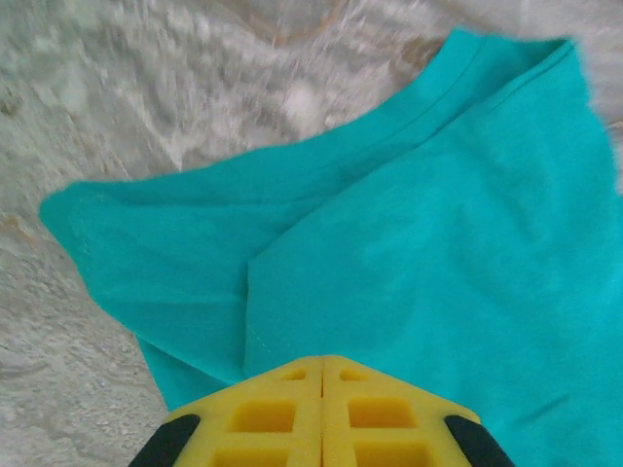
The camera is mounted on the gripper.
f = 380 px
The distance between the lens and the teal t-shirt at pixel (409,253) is 6.1 inches.
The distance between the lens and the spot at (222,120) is 6.1 inches.
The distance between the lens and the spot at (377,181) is 6.2 inches.
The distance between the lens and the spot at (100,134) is 5.8 inches.
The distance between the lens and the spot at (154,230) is 5.4 inches.
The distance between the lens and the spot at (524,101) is 6.5 inches.
